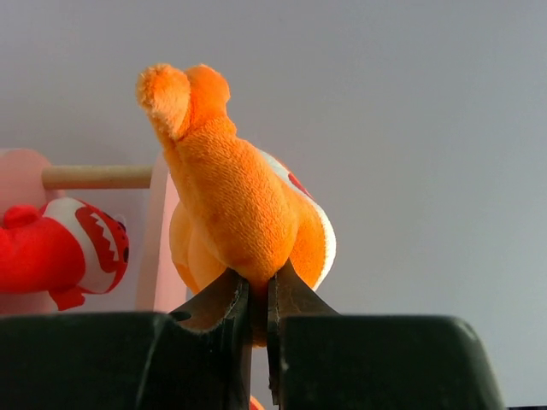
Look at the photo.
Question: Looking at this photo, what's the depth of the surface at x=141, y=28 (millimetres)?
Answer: Around 486 millimetres.

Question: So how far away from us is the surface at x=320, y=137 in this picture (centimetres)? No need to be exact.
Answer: Around 53 centimetres.

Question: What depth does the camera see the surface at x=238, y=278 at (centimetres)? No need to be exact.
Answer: Around 10 centimetres.

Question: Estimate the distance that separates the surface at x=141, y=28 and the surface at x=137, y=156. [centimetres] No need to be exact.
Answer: Around 19 centimetres.

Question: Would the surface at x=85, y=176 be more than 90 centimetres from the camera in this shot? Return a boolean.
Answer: False

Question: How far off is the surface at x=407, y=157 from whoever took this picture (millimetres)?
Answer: Around 536 millimetres.

